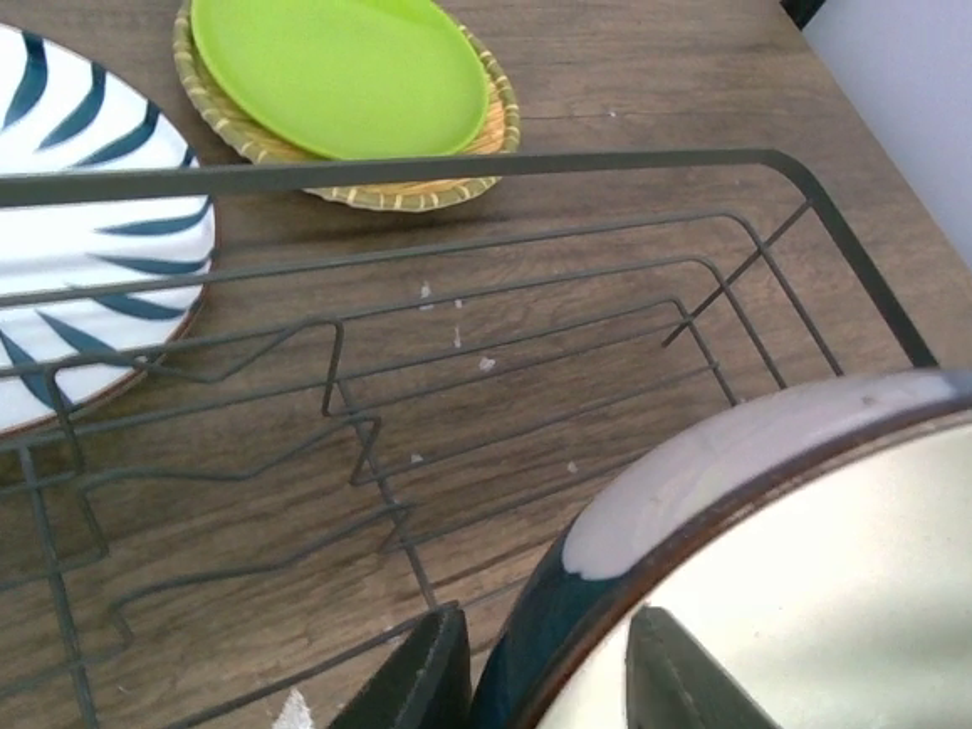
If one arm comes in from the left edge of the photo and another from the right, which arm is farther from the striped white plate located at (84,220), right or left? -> right
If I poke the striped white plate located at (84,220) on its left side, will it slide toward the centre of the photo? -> yes
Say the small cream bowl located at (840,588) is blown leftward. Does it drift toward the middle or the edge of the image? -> the middle
